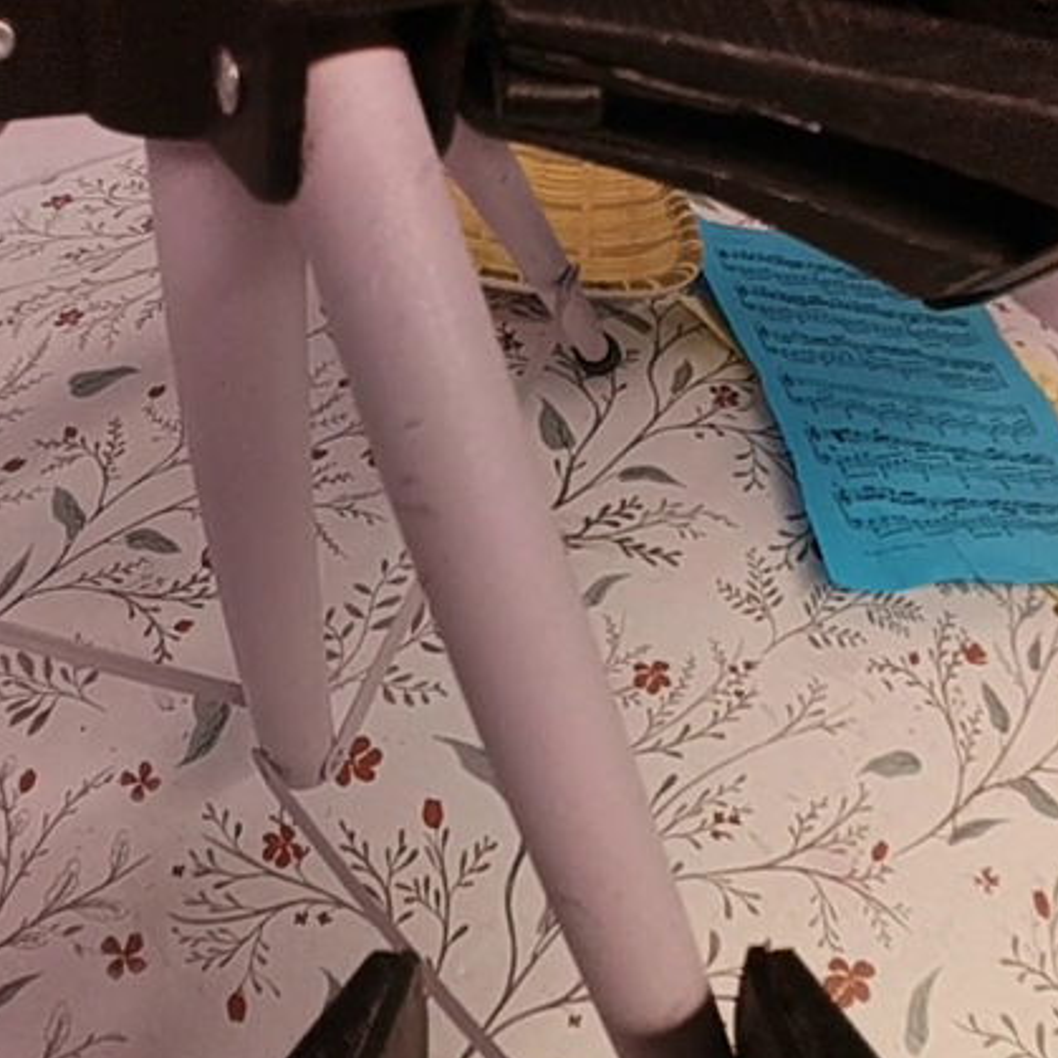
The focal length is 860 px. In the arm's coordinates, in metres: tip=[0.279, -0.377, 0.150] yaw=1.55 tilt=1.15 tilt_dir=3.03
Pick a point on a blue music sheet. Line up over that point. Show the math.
Blue music sheet: at (943, 473)
Where the gripper would land: (581, 988)
Error right in the picture ≈ 0.207 m
Error up in the picture ≈ 0.261 m
Picture right, in the arm's axes = (cos(yaw), sin(yaw)) = (cos(1.55), sin(1.55)) = (0.021, 1.000)
Picture up, in the arm's axes = (-sin(yaw), cos(yaw)) = (-1.000, 0.021)
Move = error right × picture right + error up × picture up = 0.207 × (0.021, 1.000) + 0.261 × (-1.000, 0.021) = (-0.257, 0.212) m
Goal = tip + move = (0.279, -0.377) + (-0.257, 0.212) = (0.022, -0.165) m
Length of the move = √((-0.257)² + 0.212²) = 0.333 m
Lined up already (within 0.02 m)? 0.333 ≥ 0.02, so no
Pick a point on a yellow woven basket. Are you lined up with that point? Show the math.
Yellow woven basket: at (627, 228)
Where the gripper would land: (581, 988)
Error right in the picture ≈ 0.050 m
Error up in the picture ≈ 0.402 m
Picture right, in the arm's axes = (cos(yaw), sin(yaw)) = (cos(1.55), sin(1.55)) = (0.021, 1.000)
Picture up, in the arm's axes = (-sin(yaw), cos(yaw)) = (-1.000, 0.021)
Move = error right × picture right + error up × picture up = 0.050 × (0.021, 1.000) + 0.402 × (-1.000, 0.021) = (-0.401, 0.058) m
Goal = tip + move = (0.279, -0.377) + (-0.401, 0.058) = (-0.122, -0.319) m
Length of the move = √((-0.401)² + 0.058²) = 0.405 m
Lined up (within 0.02 m)? 0.405 ≥ 0.02, so no
